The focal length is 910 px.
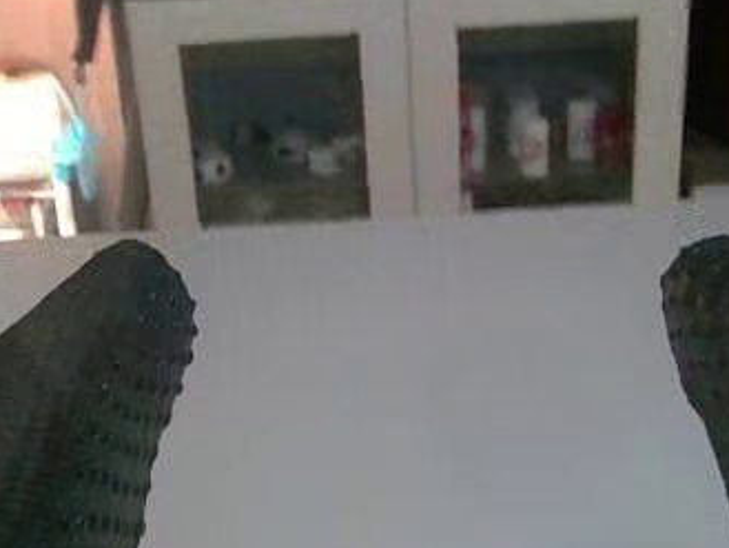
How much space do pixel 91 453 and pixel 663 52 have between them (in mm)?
1116

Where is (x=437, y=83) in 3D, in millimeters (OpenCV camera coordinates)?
(88, -232, 1085)

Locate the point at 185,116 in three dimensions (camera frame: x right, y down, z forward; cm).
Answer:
(-21.8, -19.0, 107.4)

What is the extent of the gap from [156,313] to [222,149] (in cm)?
105.0

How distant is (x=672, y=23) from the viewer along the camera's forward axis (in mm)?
1068

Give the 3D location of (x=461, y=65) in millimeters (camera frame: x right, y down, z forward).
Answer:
(118, -254, 1084)

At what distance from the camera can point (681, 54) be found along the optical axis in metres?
1.082

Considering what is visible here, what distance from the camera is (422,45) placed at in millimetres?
1068

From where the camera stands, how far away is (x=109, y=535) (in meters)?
0.078

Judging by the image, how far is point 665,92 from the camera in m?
1.095

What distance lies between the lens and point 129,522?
86 millimetres

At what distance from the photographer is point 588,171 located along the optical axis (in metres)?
1.160

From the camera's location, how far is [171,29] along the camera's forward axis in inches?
40.76

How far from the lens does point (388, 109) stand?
43.01 inches
